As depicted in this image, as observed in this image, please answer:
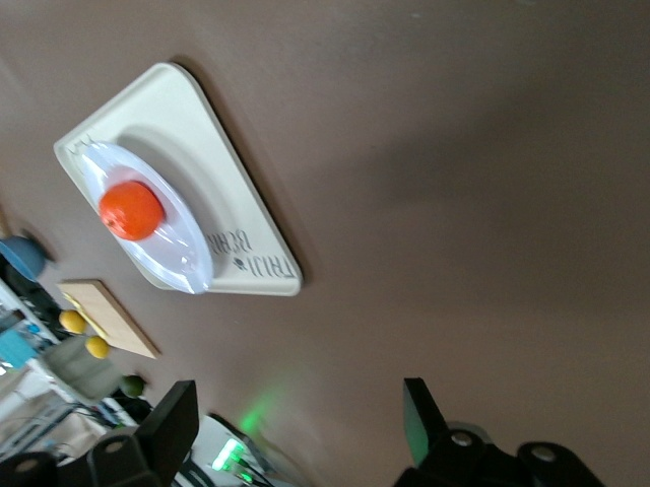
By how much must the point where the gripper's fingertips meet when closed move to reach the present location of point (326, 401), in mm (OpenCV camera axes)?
(9, 178, 433)

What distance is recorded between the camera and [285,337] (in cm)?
54.9

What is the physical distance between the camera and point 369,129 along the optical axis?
0.929 ft

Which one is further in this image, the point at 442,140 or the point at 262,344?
the point at 262,344

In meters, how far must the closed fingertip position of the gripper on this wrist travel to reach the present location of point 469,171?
0.18

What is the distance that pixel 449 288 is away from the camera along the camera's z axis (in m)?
0.33

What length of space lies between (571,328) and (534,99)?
0.17 meters

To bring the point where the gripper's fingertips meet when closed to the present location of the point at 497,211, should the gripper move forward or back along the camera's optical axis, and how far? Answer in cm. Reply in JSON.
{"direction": "forward", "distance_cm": 10.2}

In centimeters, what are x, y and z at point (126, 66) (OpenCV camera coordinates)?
(-20.3, -18.1, 39.3)

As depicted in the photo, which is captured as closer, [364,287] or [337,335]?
[364,287]

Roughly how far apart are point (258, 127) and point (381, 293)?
19.2cm

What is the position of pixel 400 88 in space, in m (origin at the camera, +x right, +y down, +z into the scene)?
(0.047, -0.101, 0.253)

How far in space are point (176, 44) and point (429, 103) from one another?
231mm

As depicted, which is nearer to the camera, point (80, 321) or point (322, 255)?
point (322, 255)

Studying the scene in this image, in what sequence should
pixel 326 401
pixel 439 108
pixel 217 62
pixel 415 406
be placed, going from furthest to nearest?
pixel 326 401, pixel 217 62, pixel 439 108, pixel 415 406

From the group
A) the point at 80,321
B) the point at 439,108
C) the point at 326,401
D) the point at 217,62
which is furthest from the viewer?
the point at 80,321

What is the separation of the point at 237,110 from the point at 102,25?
0.17 meters

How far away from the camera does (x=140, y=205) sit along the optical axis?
0.48 metres

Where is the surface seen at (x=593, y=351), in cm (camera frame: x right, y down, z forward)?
(19.7, 7.9, 28.8)

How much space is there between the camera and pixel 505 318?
0.32 metres

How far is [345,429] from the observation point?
0.62 meters

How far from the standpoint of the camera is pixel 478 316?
1.083ft

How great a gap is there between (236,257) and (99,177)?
0.735ft

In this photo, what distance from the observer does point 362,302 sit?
16.01 inches

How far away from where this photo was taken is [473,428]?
0.43 metres

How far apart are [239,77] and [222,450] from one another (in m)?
0.95

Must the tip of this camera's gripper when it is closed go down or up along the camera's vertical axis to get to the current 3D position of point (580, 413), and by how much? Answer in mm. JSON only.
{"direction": "down", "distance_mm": 84}
